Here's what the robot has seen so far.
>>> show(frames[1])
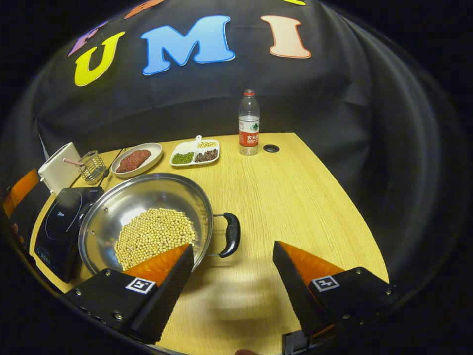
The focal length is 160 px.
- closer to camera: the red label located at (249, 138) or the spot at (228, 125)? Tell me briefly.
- The closer one is the red label located at (249, 138).
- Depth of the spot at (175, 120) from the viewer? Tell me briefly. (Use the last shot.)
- The spot at (175, 120) sits about 570 mm away.
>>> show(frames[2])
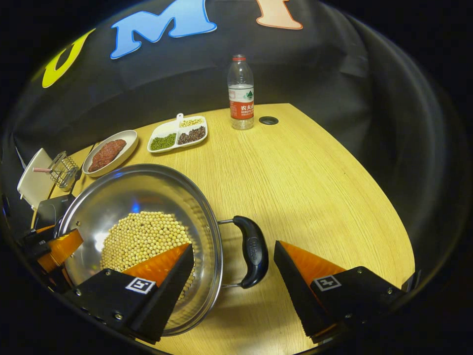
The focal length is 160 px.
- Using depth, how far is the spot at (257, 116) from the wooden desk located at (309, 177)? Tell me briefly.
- It comes to 289 mm.
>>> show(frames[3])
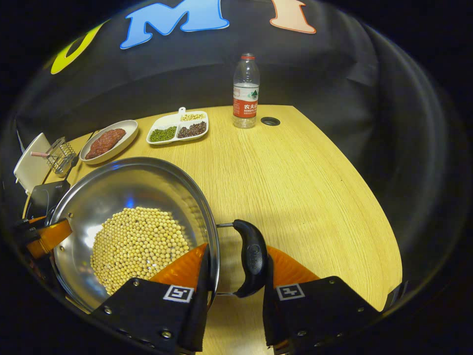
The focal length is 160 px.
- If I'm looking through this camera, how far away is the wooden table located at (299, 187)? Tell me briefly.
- Close to 257 mm.
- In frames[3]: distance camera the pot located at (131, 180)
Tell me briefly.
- 198 mm.
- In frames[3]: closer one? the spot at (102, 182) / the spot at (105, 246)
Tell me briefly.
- The spot at (105, 246) is closest.
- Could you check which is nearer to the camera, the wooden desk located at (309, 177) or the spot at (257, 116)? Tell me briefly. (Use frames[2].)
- Closer: the wooden desk located at (309, 177)
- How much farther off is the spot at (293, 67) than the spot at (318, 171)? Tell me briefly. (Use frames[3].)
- About 112 mm further away.
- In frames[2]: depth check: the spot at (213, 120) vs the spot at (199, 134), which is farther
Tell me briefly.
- Looks like the spot at (213, 120).
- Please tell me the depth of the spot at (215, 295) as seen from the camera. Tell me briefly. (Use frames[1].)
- Close to 175 mm.
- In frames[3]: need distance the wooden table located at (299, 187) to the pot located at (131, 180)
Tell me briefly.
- It comes to 268 mm.
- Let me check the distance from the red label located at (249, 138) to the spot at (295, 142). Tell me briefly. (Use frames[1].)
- Around 216 mm.
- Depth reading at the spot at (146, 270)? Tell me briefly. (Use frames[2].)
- It's roughly 82 mm from the lens.
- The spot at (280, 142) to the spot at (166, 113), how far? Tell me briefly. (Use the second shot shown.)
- It comes to 402 mm.
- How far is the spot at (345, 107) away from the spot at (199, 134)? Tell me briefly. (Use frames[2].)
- approx 587 mm
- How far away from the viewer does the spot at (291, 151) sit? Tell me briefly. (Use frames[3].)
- 326 mm, roughly.
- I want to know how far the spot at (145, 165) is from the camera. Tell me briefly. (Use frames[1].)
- 430 mm or so.
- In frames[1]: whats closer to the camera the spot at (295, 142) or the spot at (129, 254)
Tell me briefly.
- Pretty sure it's the spot at (129, 254).
